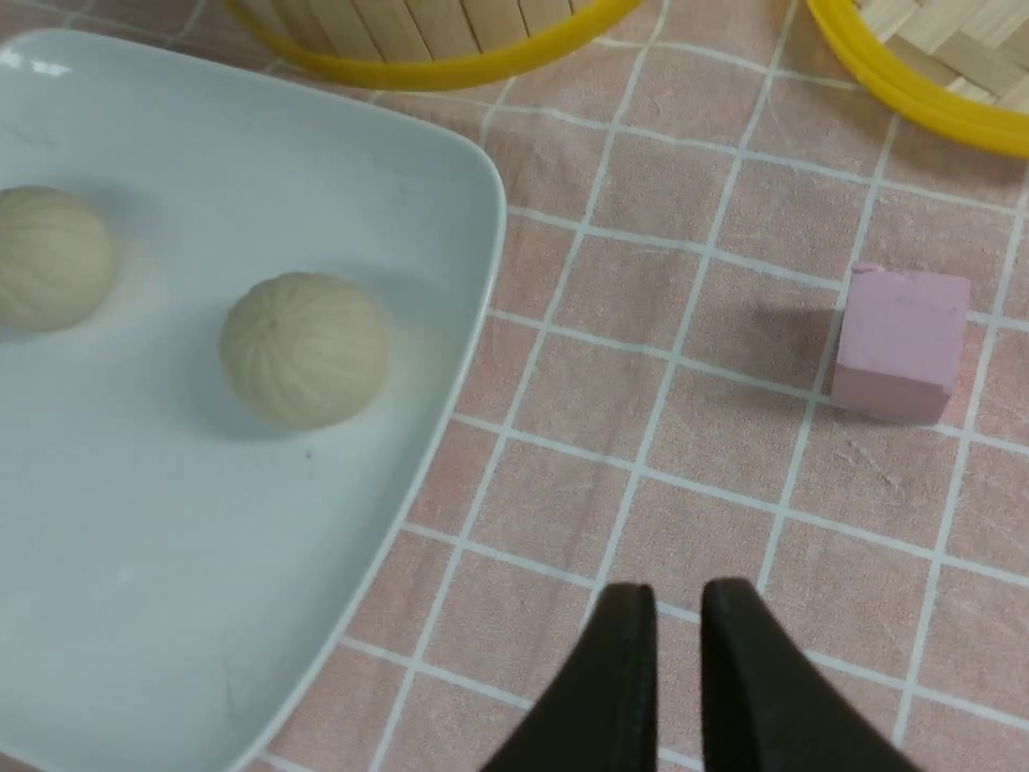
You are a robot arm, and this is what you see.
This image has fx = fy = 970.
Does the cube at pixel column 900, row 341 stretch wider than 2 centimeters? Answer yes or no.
yes
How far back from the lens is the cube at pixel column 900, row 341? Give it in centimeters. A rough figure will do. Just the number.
28
